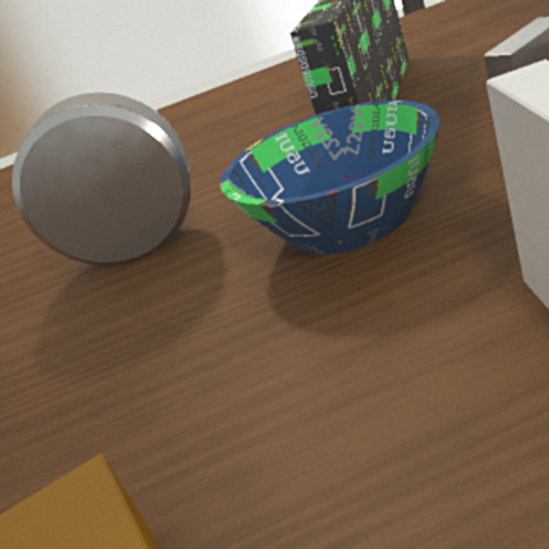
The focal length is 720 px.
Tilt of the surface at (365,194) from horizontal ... 66 degrees
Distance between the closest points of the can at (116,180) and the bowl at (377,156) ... 3 cm
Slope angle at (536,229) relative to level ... 90 degrees
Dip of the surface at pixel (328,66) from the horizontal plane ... 90 degrees
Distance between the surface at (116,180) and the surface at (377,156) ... 13 cm
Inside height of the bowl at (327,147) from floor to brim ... 3 cm
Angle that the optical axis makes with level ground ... 28 degrees
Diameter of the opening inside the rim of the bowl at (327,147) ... 10 cm
